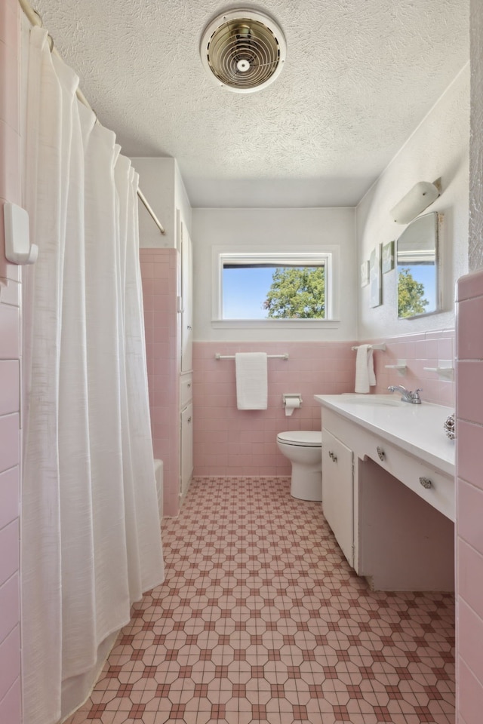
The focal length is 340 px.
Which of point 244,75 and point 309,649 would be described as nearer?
point 309,649

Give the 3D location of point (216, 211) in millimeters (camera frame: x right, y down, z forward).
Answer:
(-219, -1307, 2953)

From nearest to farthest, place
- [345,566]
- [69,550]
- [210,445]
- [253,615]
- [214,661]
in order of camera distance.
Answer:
[69,550] → [214,661] → [253,615] → [345,566] → [210,445]

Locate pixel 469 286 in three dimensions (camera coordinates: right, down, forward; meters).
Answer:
(0.39, -0.13, 0.59)

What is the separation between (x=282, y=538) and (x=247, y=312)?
1832mm

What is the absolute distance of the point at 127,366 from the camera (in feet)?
4.39

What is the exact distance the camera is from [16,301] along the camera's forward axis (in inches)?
24.1

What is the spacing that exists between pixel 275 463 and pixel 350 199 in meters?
2.28

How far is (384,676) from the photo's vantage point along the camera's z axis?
1081mm

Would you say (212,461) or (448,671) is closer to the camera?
(448,671)

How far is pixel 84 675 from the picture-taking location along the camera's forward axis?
1006 mm

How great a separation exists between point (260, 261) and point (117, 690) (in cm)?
282

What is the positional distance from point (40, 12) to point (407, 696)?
8.71 ft

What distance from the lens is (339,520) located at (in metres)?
1.71

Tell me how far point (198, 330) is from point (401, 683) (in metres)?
2.44

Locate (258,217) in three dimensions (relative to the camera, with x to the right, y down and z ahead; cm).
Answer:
(15, -125, 294)

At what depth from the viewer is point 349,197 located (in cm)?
276

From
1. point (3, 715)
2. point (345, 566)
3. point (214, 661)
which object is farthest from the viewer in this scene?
point (345, 566)

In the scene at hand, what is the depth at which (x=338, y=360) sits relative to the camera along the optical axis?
2928 millimetres

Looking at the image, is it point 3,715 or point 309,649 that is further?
point 309,649

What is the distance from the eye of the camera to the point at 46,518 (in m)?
0.84

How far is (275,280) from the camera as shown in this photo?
3.08m

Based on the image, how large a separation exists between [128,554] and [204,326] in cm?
198
